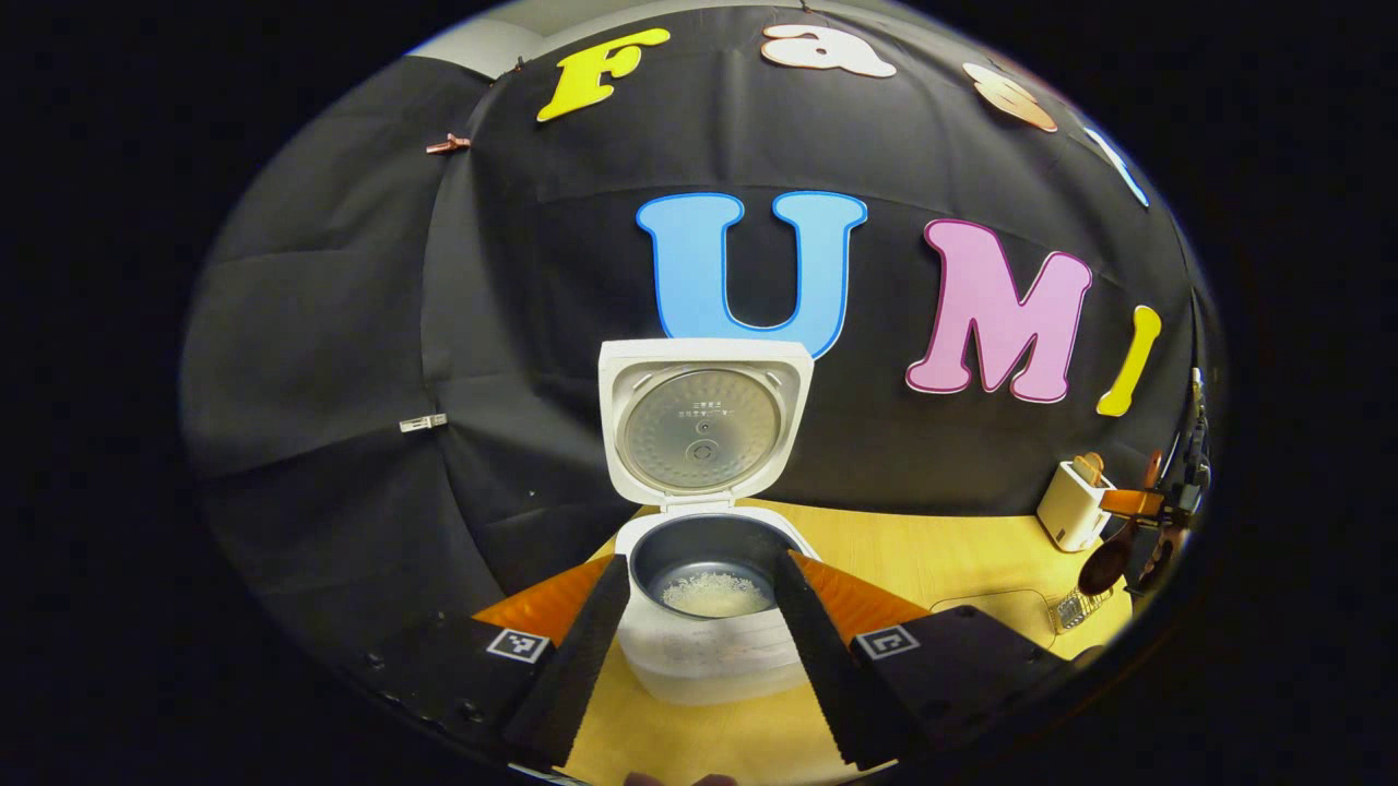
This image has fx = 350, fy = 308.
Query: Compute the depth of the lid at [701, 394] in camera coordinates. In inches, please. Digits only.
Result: 14.7
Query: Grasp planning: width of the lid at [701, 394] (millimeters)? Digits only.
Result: 226
